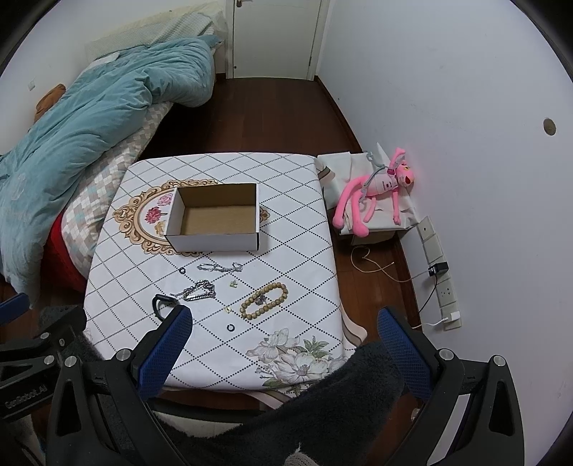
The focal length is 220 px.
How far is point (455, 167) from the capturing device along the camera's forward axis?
53.8 centimetres

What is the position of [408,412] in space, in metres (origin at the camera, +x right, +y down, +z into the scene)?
(0.539, 0.741, 0.639)

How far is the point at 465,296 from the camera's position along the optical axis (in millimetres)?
533

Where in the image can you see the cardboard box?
(215, 219)

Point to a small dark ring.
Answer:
(231, 327)

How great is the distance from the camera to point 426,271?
74.3 cm

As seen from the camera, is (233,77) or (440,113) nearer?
(440,113)

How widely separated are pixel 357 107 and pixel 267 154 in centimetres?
100.8

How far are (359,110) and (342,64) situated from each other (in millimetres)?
539

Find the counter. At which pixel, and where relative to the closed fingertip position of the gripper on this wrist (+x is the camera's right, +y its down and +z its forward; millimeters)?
[294,201], offset (20, -135, 382)

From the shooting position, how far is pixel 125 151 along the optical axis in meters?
0.541

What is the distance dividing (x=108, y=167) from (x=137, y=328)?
499mm

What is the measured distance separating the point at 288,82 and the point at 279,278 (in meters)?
2.225

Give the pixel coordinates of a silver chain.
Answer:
[199, 290]

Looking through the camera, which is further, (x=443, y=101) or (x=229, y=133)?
(x=229, y=133)

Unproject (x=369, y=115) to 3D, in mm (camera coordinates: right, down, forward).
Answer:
(485, -737, 1052)

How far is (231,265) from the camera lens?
0.423 m

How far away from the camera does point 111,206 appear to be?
453 mm

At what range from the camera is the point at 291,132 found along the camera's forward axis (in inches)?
53.50

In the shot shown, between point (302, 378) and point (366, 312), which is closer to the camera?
point (302, 378)

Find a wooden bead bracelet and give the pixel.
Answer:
[264, 301]

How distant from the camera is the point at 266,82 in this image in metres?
1.784
